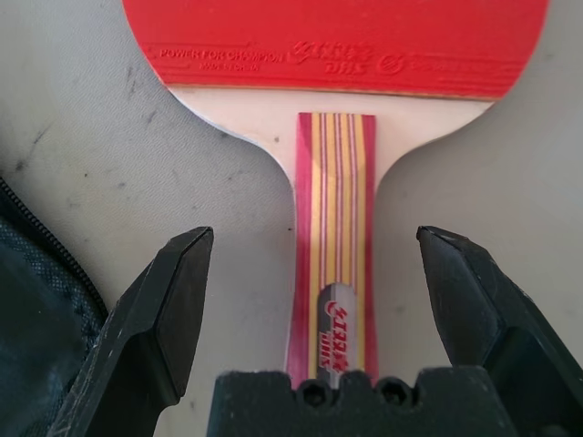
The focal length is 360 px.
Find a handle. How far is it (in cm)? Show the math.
Pixel: (332, 336)
Edges: (296, 249), (371, 249)
Apparent size = 371 - 296 = 75 px
Actual size ≈ 2.3 cm
Depth = focal length × actual size / apparent size = 360 × 2.3 / 75 = 11.0 cm
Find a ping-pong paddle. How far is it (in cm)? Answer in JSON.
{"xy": [440, 58], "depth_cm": 11.4}
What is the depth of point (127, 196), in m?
0.133
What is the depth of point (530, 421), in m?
0.073
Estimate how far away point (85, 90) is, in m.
0.135
